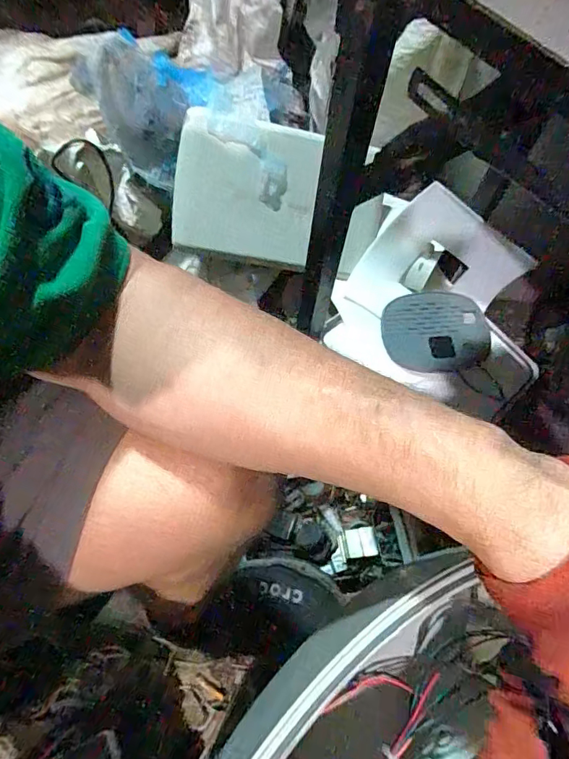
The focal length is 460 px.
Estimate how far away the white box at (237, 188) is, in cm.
77.4
